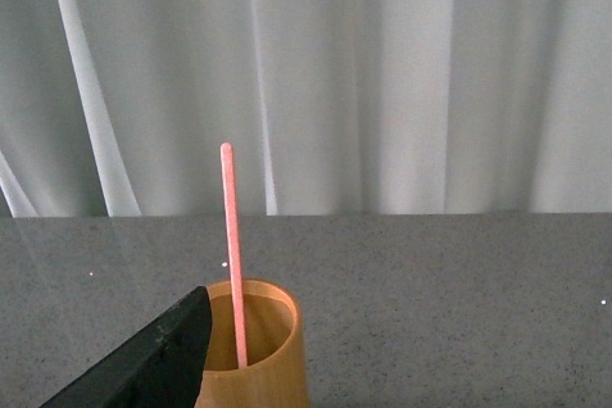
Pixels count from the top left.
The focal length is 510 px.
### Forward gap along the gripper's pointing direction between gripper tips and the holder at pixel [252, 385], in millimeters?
Still 108 mm.

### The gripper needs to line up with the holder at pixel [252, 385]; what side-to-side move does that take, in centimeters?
Roughly 7 cm left.

